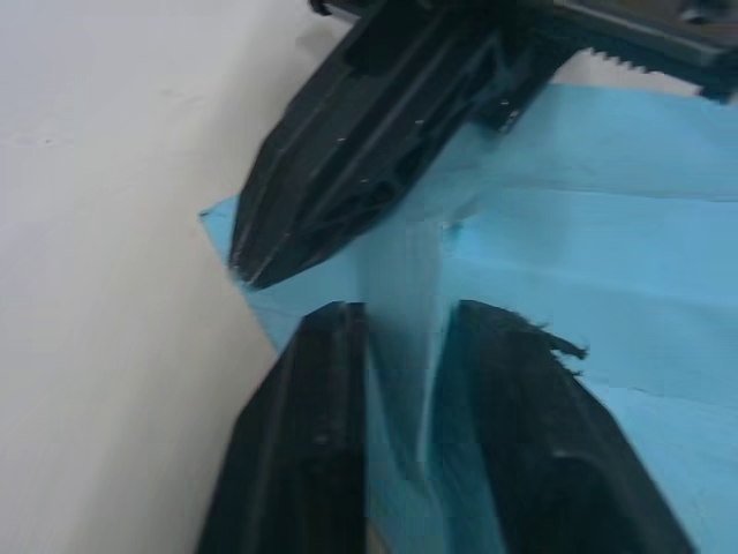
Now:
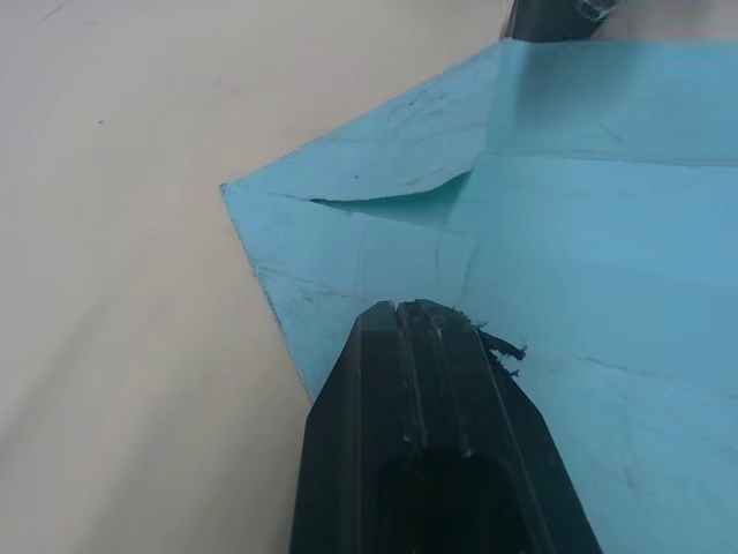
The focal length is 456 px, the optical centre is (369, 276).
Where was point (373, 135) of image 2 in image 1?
hidden
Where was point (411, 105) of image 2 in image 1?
hidden
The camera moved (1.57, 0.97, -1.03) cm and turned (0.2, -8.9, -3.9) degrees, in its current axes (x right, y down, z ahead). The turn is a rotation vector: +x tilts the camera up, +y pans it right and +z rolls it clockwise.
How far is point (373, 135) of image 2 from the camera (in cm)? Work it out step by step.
Same point in image 1: hidden, so can't triangulate
Depth by eye ≈ 12.7 cm
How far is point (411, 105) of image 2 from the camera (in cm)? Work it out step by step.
Same point in image 1: hidden, so can't triangulate
Depth by eye ≈ 13.1 cm
